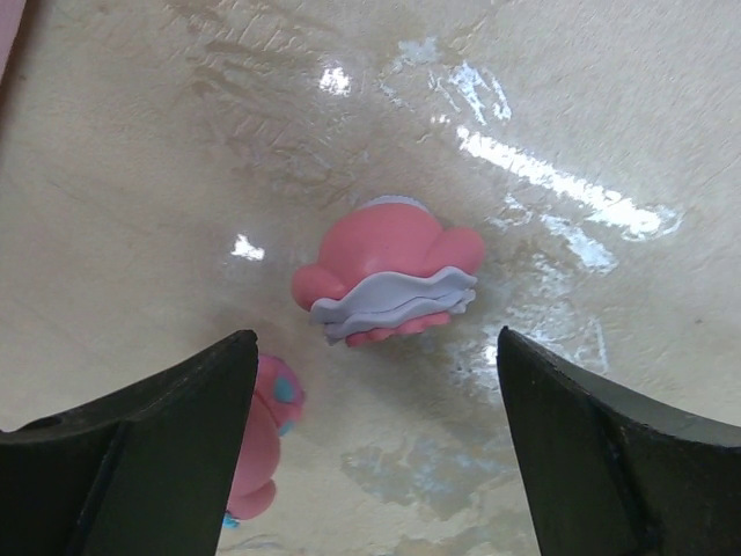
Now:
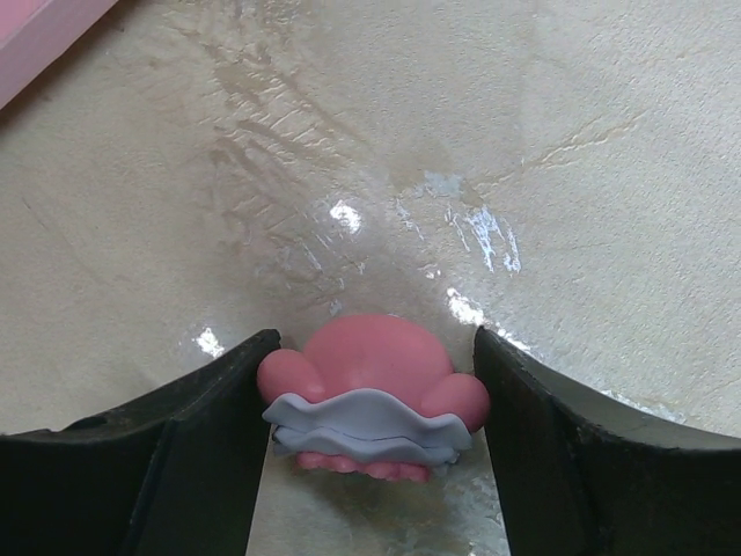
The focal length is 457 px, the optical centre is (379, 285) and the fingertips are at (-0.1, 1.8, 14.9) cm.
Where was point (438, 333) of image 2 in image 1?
[447, 196]
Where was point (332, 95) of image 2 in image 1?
out of view
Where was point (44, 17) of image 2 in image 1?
out of view
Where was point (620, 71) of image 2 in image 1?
out of view
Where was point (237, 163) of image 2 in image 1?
[221, 89]
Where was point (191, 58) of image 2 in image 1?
out of view
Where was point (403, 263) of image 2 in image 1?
[401, 141]
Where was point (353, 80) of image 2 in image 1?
out of view
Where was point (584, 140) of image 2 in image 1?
out of view
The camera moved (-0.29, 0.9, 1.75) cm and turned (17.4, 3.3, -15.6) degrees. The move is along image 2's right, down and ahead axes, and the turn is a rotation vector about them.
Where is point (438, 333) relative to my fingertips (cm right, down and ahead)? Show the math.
Same point in image 1: (447, 196)
Lens distortion: small
Without the rotation = (447, 196) rotated by (-17.4, -3.3, 15.6) degrees = (422, 352)
Parallax in y = 352 - 333 = 19 px
Pixels from centre = 352 - 285 = 67 px
Depth = (focal length * move down - pixels from centre * move ahead) / parallax = (457 * 0.9 - 67 * 1.75) / 19 = (411.3 - 117.25) / 19 = 294.05 / 19 = 15.5 cm
Right of the camera = (x - centre x) * depth / focal length = (438 - 379) * 15.5 / 457 = 2.0 cm
Down from the camera = (y - centre y) * depth / focal length = (333 - 285) * 15.5 / 457 = 1.6 cm
Offset = (right, down, depth) - fingertips = (2.0, 1.6, 15.5) - (-0.1, 1.8, 14.9) = (2.1, -0.2, 0.6) cm
Would the fingertips close on that exact spot? maybe
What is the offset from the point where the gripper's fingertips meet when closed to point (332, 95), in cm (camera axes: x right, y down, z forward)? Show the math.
Same point in image 1: out of view, so can't triangulate
Depth by eye ≈ 16.1 cm
Right of the camera = (x - centre x) * depth / focal length = (332 - 379) * 16.1 / 457 = -1.7 cm
Down from the camera = (y - centre y) * depth / focal length = (95 - 285) * 16.1 / 457 = -6.7 cm
Offset = (right, down, depth) - fingertips = (-1.7, -6.7, 16.1) - (-0.1, 1.8, 14.9) = (-1.6, -8.5, 1.2) cm
Would the fingertips close on that exact spot? no
